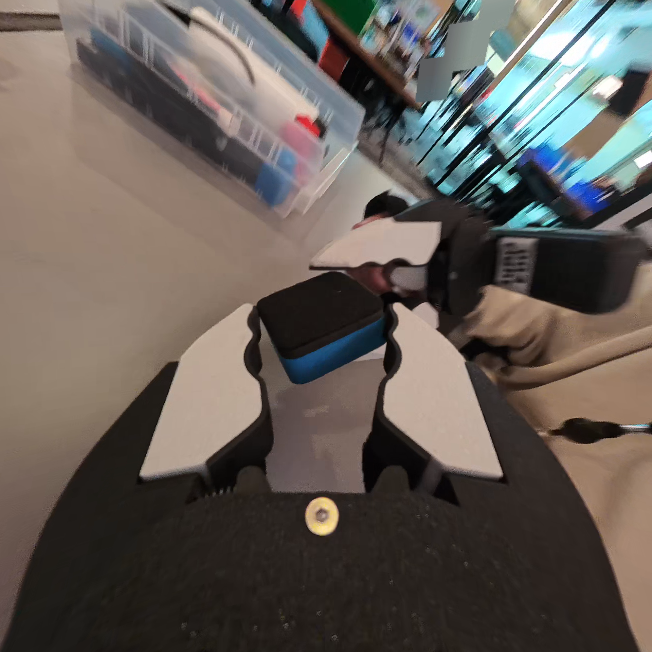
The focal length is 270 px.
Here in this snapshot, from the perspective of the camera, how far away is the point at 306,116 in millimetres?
342

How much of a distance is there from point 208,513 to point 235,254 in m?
0.26

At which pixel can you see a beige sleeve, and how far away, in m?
[564,370], 0.355 m

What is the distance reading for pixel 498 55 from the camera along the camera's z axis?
3.82 m

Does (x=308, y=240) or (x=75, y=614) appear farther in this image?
(x=308, y=240)

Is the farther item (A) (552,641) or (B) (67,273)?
(B) (67,273)

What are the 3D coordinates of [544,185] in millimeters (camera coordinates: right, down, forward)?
(1613, -1036, 2019)

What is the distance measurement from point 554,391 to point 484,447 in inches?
15.31

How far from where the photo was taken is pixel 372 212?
24.5 cm

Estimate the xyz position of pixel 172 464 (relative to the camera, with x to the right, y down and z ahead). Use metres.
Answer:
(-0.034, 0.031, 0.061)

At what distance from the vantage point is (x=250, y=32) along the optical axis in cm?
37.5

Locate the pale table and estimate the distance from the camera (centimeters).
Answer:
(106,282), 19.5 centimeters

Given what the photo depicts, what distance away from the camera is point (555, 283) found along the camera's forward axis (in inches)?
6.59

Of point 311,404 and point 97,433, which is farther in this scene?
point 311,404

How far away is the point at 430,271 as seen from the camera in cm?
20.4

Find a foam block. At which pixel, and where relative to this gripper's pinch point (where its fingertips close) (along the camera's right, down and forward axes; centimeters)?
[331,356], offset (0.4, 2.2, -2.9)

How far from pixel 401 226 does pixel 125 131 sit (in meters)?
0.30

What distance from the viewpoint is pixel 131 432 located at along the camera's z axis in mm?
68

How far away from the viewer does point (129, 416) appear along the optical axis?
0.07 m
